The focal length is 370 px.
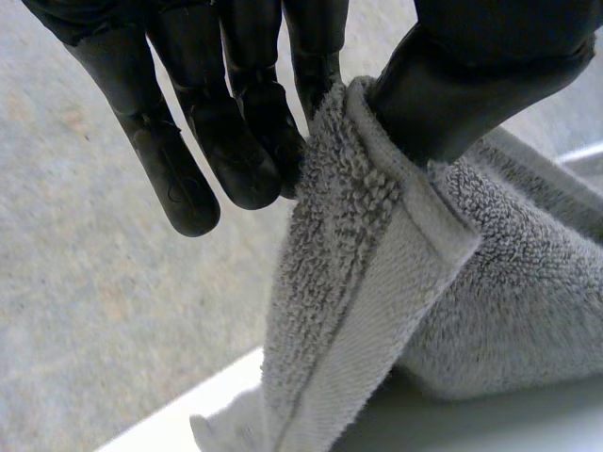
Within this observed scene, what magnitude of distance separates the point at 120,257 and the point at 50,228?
0.300ft

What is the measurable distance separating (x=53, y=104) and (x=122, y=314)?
296 millimetres

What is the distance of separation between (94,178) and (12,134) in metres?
0.109

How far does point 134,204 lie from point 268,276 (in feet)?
0.720

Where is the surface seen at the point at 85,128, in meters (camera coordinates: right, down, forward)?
(-0.298, -0.138, 0.503)

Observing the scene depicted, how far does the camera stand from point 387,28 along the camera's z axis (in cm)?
72.4

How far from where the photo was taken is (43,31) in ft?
1.642

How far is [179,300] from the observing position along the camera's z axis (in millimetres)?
519

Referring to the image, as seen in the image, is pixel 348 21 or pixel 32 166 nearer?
pixel 32 166

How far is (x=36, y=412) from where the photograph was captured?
44.3 centimetres

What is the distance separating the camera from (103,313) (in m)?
0.483

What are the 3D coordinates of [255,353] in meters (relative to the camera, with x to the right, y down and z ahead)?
(-0.067, 0.179, 0.531)

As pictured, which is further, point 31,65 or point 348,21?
point 348,21

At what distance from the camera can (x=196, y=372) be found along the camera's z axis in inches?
20.26

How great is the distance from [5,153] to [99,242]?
0.518ft

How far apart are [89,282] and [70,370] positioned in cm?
11.0

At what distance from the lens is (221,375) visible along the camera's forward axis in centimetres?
51.3

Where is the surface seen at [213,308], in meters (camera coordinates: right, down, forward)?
(-0.129, 0.115, 0.535)

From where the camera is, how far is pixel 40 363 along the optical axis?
0.451 m

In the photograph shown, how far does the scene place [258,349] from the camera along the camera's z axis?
1.767 ft

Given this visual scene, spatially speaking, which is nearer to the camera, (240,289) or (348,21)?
(240,289)
